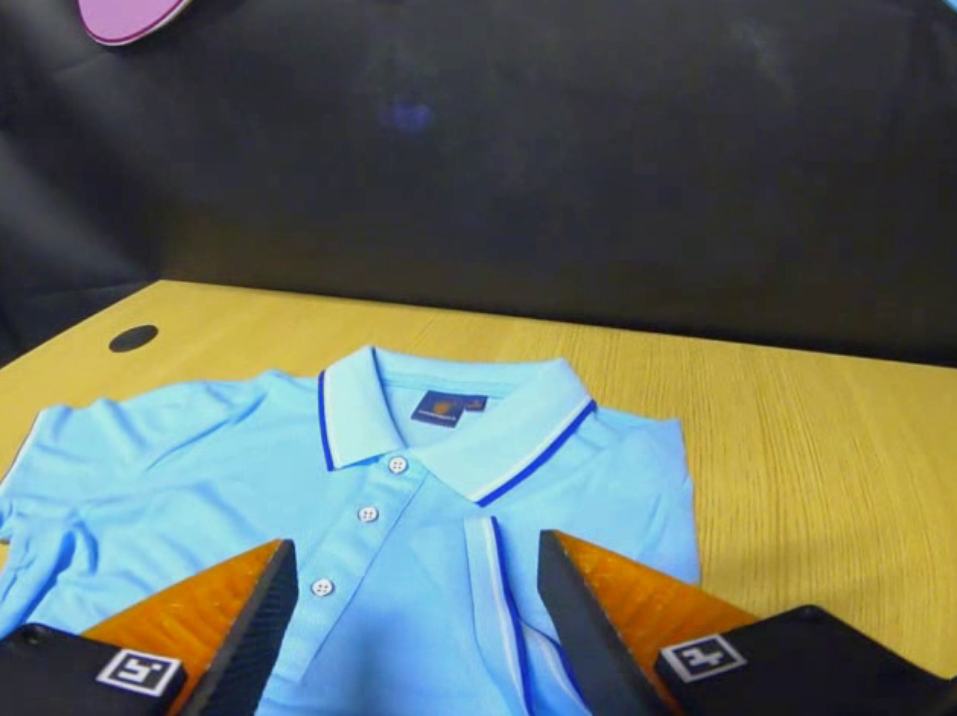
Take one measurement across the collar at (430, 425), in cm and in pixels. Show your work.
True size ~ 14.7 cm
Opposite edges: (320, 418), (569, 434)
Size in the image = sqrt((569 - 320)**2 + (434 - 418)**2) = 250 px
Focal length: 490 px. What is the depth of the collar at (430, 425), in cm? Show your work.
Distance = focal length * true size / size in the image = 490 * 14.7 / 250 = 28.8 cm
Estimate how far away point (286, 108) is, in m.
0.358
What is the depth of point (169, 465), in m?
0.268
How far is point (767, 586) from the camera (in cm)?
14.4
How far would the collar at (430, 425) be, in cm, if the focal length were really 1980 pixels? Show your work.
Distance = focal length * true size / size in the image = 1980 * 14.7 / 250 = 116.4 cm
